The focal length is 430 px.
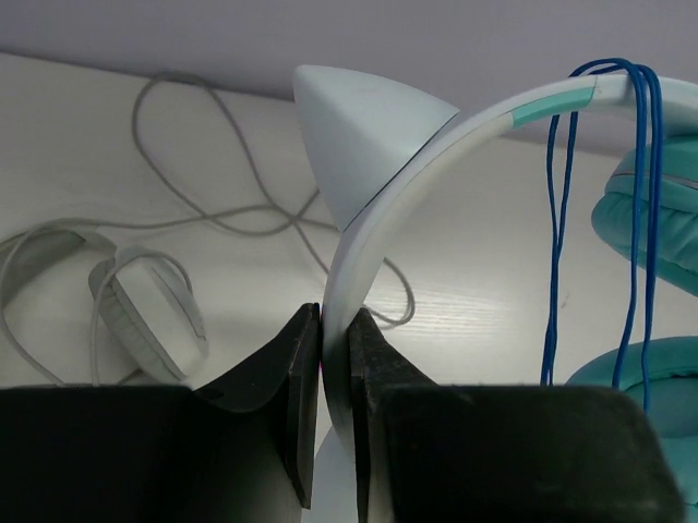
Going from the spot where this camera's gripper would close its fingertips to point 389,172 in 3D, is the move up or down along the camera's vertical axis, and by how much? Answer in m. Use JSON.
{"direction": "up", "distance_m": 0.042}

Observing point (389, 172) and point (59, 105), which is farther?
point (59, 105)

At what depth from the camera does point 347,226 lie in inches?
5.02

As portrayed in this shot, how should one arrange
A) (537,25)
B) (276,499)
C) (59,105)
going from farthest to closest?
(59,105), (537,25), (276,499)

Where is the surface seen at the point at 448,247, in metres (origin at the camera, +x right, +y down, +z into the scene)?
(0.104, -0.021, 0.459)

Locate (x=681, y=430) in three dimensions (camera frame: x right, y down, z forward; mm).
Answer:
(114, 57, 147)

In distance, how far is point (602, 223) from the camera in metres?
0.144

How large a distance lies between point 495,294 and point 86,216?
41.4 cm

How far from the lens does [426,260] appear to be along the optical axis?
45.1cm

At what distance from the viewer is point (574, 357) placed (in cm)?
45.9

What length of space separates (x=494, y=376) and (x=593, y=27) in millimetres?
325

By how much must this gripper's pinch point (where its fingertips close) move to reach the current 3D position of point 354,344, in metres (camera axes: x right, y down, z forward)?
(0.007, 0.003, -0.042)

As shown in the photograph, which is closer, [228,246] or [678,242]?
[678,242]

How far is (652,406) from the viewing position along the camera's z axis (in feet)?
0.534

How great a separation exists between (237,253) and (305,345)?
327 millimetres

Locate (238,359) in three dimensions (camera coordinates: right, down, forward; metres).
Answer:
(-0.106, 0.085, 0.395)

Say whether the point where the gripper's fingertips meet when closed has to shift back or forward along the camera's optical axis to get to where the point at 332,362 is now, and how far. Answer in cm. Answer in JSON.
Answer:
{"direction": "back", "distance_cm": 2.4}

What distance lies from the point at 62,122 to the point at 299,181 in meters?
0.235

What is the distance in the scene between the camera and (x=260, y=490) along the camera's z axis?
63 mm

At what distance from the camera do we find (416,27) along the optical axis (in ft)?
1.172

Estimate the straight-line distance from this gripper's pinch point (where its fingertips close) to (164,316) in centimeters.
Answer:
20.9

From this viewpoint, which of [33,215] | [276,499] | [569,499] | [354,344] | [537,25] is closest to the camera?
[569,499]

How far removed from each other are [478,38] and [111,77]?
359 mm

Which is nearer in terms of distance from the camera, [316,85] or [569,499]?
[569,499]

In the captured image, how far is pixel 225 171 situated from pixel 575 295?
402 millimetres

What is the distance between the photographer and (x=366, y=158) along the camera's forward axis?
0.383ft

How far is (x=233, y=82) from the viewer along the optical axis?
17.53 inches
